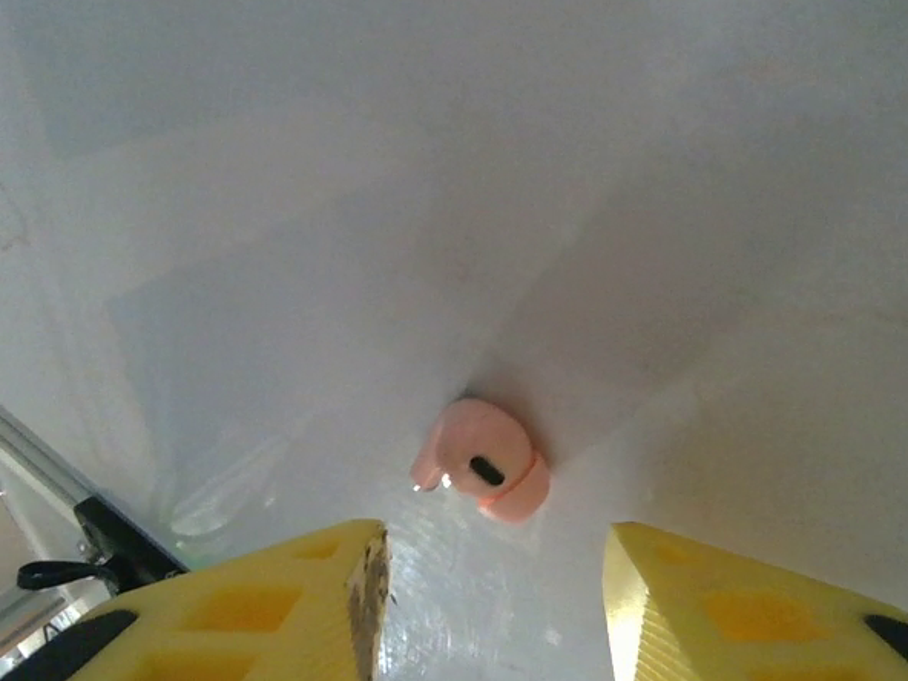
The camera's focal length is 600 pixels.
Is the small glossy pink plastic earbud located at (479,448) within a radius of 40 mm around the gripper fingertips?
Yes

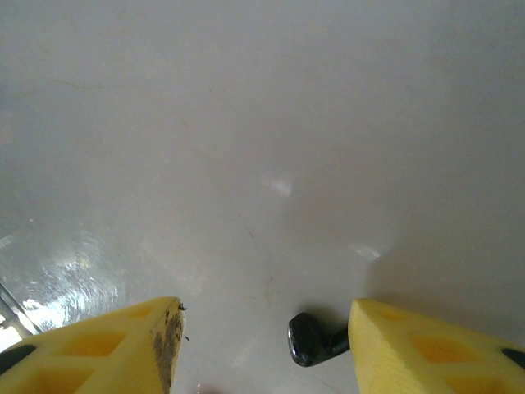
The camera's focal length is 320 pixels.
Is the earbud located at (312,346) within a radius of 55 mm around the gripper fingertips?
Yes

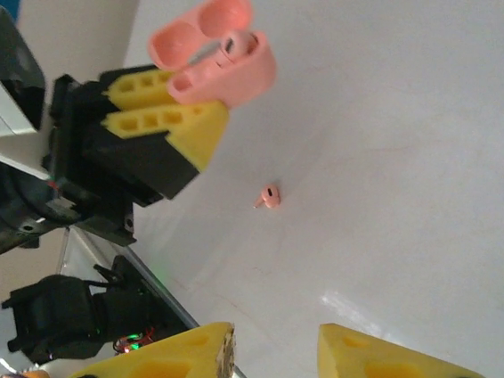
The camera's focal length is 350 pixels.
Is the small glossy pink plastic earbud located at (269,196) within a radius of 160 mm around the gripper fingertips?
No

